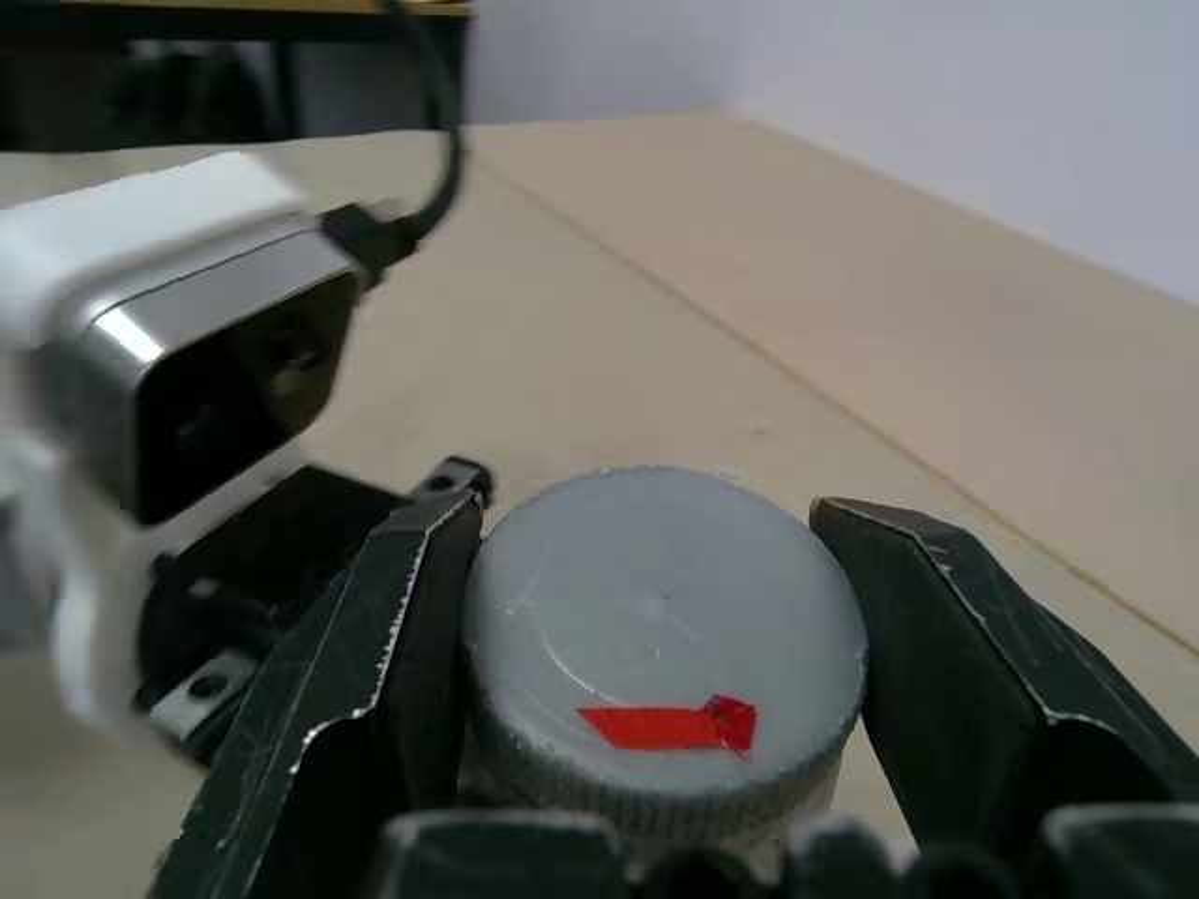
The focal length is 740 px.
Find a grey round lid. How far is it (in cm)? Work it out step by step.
Location: (656, 620)
Edge pixels: (466, 592), (856, 719)
Span in pixels = sqrt((856 - 466)^2 + (719 - 592)^2) = 410 px
Real span: about 4.4 cm
Depth = focal length * real span / span in pixels = 740 * 4.4 / 410 = 7.9 cm
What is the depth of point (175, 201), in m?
0.10
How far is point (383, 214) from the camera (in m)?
0.14
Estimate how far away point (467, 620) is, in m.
0.08
